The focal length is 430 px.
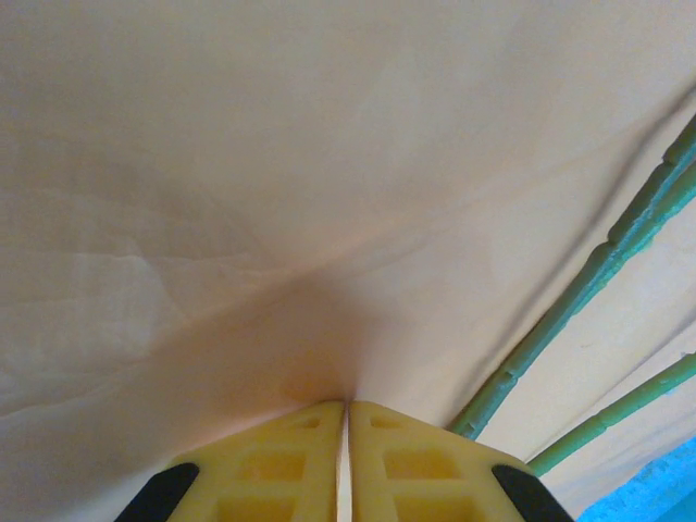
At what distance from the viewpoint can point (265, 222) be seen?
6.1cm

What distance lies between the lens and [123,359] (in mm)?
65

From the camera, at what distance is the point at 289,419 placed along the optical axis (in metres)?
0.080

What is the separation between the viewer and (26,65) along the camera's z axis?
0.133ft

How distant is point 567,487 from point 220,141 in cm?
26.8

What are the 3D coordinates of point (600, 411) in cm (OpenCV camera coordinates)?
(11.2, 6.3, 18.2)

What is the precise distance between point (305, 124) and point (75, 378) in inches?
1.98

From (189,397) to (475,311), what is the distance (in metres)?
0.063

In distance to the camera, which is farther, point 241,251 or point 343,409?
point 343,409

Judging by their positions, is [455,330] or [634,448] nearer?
[455,330]

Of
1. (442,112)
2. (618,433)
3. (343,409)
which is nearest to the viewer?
(442,112)

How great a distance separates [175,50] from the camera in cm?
4.4

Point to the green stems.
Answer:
[587,288]

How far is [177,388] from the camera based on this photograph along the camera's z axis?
0.073 m

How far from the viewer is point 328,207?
0.063 meters

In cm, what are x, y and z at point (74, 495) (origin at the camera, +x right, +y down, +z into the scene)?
(-4.9, 4.2, 7.7)

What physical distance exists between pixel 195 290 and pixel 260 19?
3.7 centimetres

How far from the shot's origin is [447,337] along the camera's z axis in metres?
0.098

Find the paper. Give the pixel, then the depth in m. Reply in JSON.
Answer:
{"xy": [272, 196], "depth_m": 0.059}
